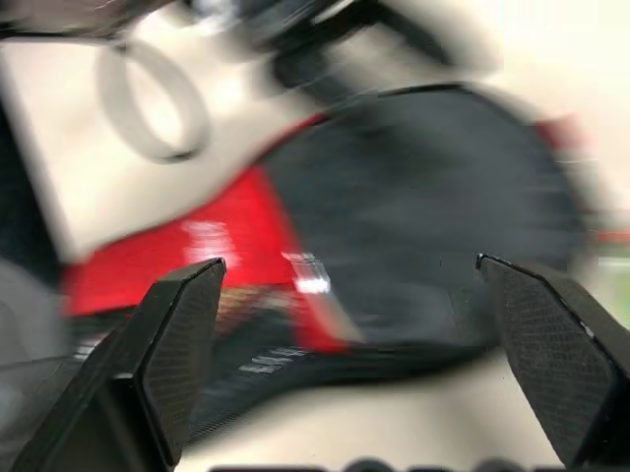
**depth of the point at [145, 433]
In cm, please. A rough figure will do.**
About 6 cm.

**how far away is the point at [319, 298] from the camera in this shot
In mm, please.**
About 192 mm.

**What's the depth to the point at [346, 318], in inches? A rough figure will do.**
Close to 7 in.

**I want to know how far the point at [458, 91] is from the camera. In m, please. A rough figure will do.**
The depth is 0.23 m.

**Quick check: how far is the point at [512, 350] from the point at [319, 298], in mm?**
Around 110 mm, point to point.

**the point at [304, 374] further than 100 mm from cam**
Yes

